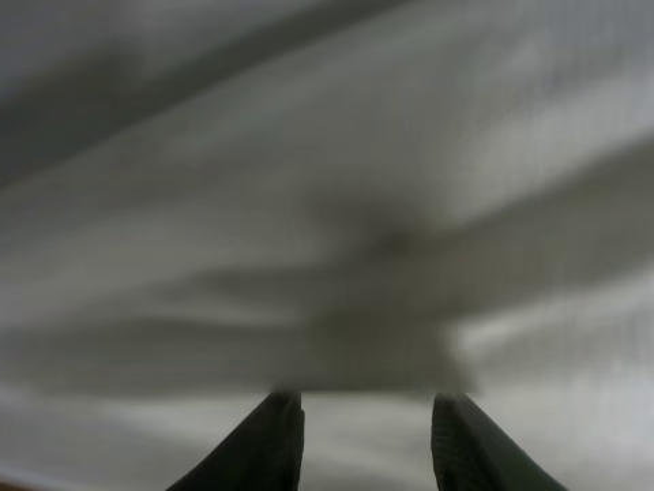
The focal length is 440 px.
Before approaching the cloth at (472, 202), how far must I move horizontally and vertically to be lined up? 1.7 cm to the right, 4.8 cm up
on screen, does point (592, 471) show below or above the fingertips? below
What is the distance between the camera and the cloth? 7.1 cm
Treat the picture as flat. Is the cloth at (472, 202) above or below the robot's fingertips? above
